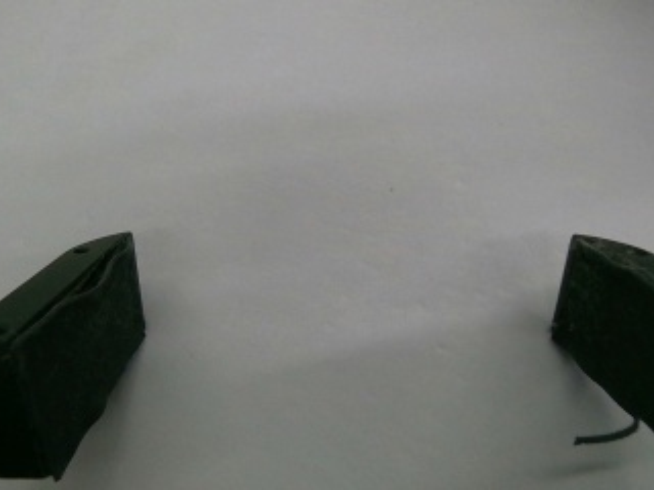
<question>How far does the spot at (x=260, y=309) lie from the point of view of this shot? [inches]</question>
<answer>Roughly 3.9 in from the viewpoint.</answer>
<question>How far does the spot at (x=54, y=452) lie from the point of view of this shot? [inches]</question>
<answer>Roughly 2.4 in from the viewpoint.</answer>
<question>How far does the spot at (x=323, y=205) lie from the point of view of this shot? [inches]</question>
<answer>Roughly 4.3 in from the viewpoint.</answer>
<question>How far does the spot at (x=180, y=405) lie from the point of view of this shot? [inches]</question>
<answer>Roughly 3.6 in from the viewpoint.</answer>
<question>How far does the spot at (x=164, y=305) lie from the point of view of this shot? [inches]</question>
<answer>Roughly 3.8 in from the viewpoint.</answer>
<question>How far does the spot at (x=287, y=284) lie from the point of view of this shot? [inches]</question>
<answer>Roughly 4.0 in from the viewpoint.</answer>
